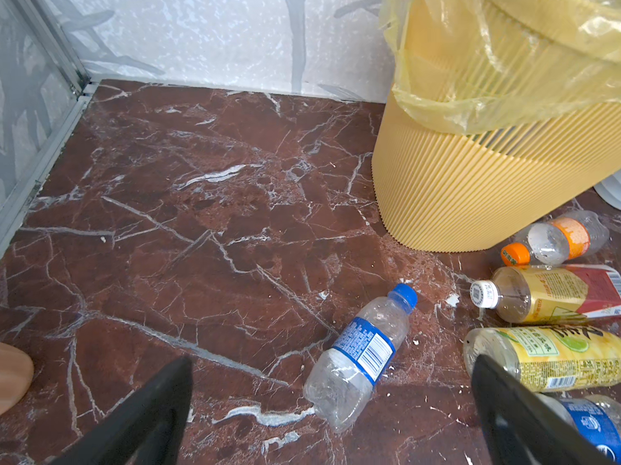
<question>Does this frame include the blue-capped bottle?</question>
<answer>yes</answer>
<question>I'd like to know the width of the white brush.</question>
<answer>no white brush in view</answer>
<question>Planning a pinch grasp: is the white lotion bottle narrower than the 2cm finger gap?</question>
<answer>not in the image</answer>
